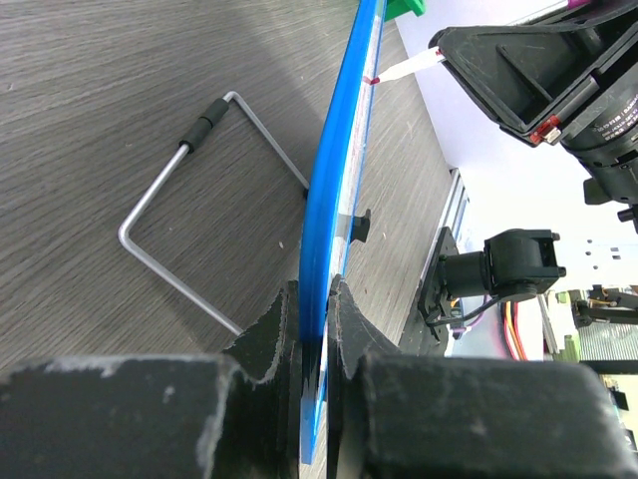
Which has more distance from the camera: the point at (391, 277) or the point at (478, 193)? The farther one is the point at (478, 193).
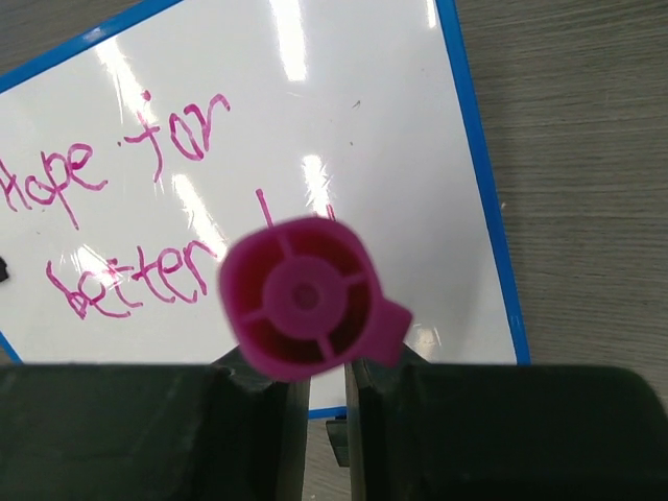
Which has more distance from the camera: the point at (615, 326) or the point at (16, 313)? The farther one is the point at (16, 313).
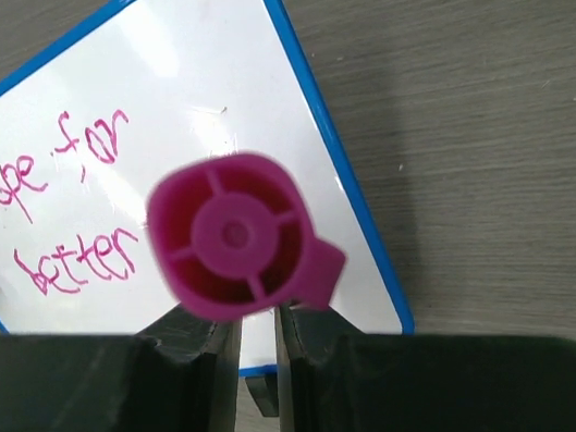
Which has more distance from the camera: the point at (452, 279) or the point at (10, 285)? The farther one is the point at (10, 285).
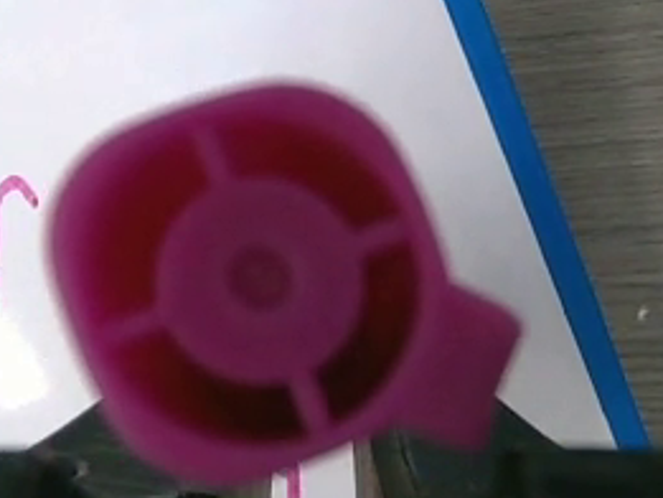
Which has more distance from the camera: the point at (636, 57) or the point at (395, 100)? The farther one is the point at (636, 57).
